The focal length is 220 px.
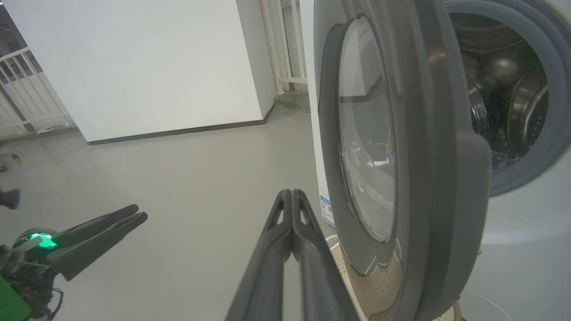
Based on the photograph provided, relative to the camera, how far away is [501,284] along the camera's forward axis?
0.364 m

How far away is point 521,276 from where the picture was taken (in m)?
0.330

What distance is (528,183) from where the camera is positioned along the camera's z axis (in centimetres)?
29.0

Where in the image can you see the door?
[428,133]

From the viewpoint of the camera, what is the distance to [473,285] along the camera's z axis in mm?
410

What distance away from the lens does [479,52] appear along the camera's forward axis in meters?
0.286

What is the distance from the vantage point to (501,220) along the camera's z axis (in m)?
0.334
